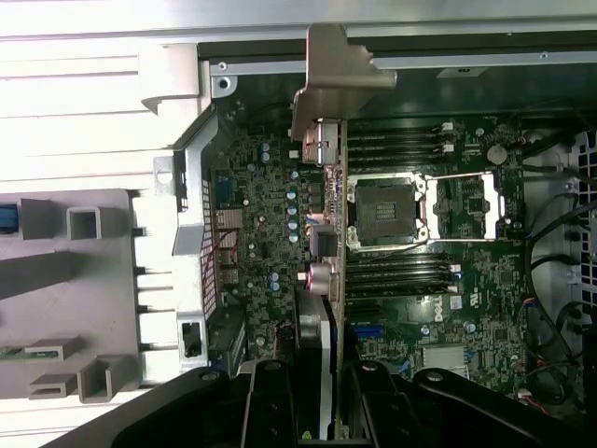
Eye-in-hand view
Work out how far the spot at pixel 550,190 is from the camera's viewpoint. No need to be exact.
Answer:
15 inches.
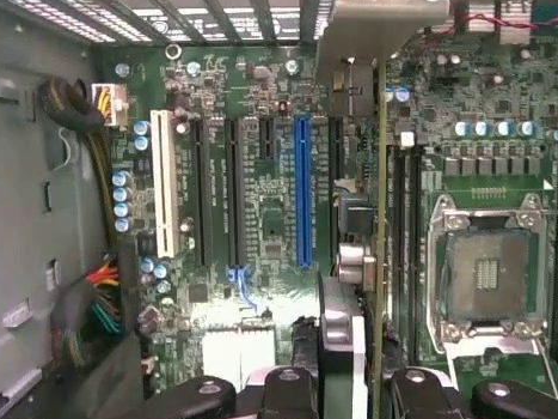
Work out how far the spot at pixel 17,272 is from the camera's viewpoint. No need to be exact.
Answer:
8 inches.
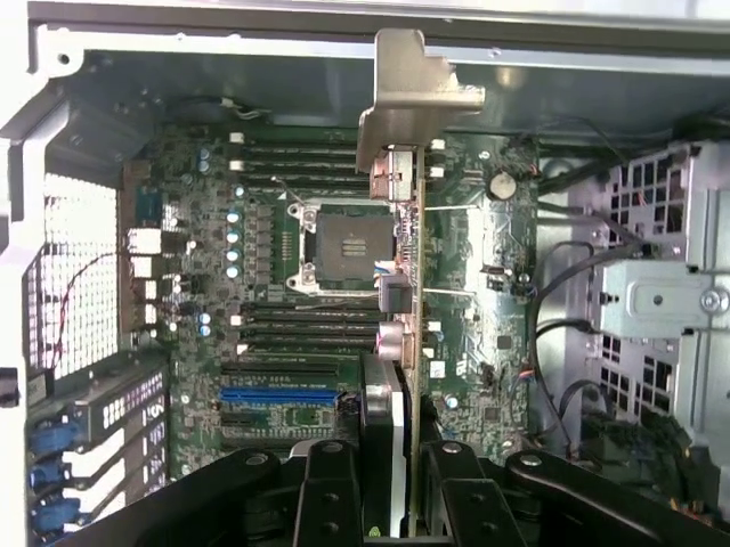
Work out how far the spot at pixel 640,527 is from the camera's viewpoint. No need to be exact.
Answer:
3 inches.
